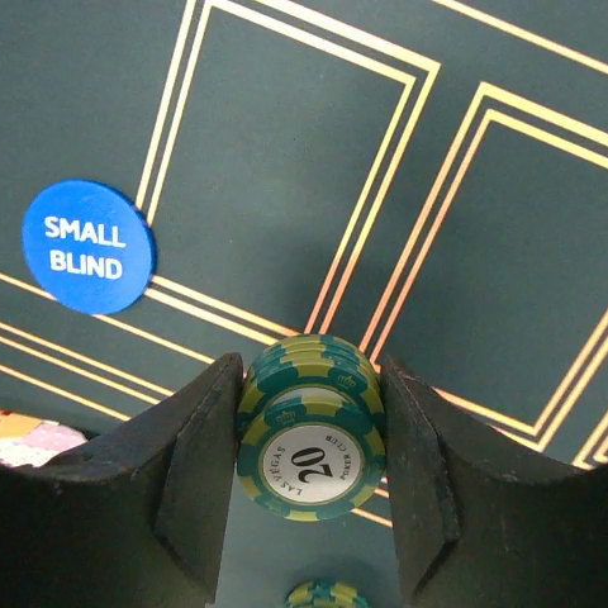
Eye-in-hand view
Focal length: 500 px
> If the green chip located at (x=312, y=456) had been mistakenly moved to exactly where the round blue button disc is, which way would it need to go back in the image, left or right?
right
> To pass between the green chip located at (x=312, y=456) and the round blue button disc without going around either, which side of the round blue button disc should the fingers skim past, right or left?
right
